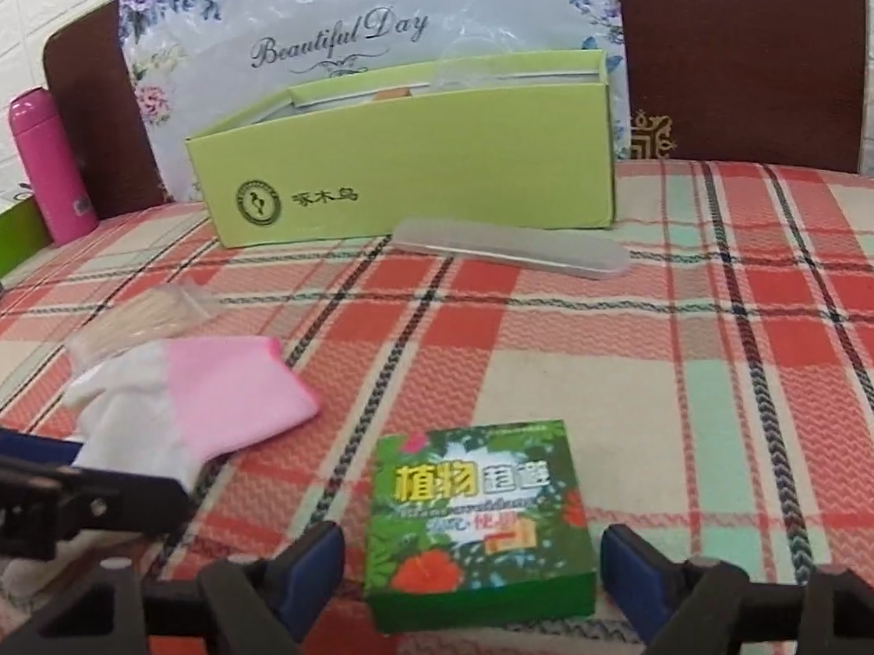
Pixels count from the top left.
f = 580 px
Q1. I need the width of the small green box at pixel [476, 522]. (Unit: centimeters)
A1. Roughly 5 centimeters

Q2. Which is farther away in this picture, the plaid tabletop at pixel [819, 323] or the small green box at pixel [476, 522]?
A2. The plaid tabletop

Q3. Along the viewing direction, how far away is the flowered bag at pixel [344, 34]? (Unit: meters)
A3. Roughly 0.42 meters

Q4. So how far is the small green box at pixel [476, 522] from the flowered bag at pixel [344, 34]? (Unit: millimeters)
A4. Roughly 454 millimeters

